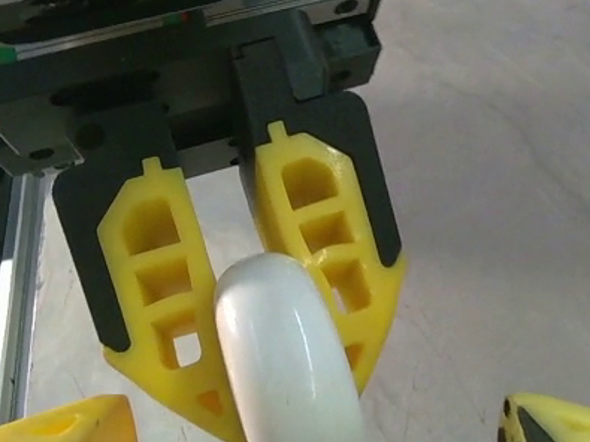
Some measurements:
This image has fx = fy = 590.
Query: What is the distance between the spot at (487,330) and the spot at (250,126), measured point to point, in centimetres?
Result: 26.3 cm
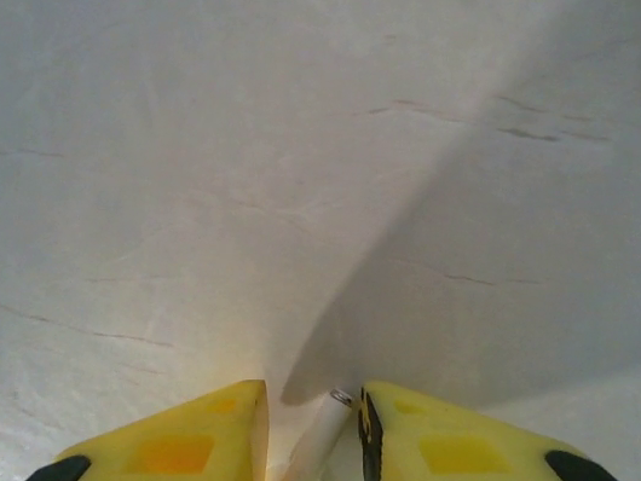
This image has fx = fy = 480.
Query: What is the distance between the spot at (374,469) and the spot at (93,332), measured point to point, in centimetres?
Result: 6.2 cm
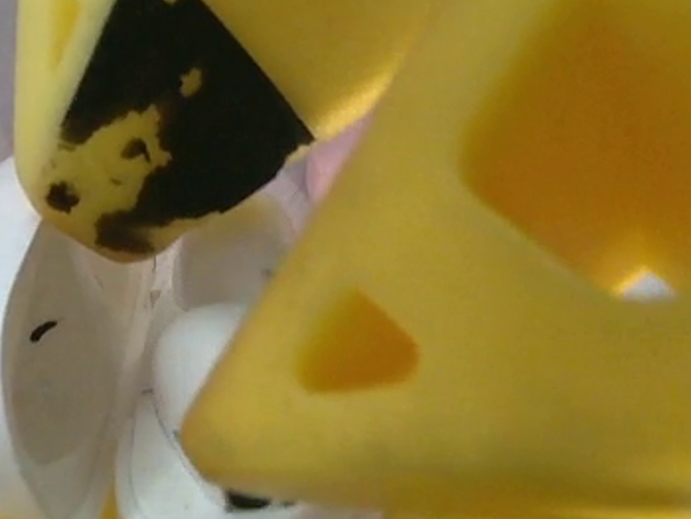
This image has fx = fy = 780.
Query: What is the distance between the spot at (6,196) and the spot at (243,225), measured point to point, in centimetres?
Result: 2.3 cm
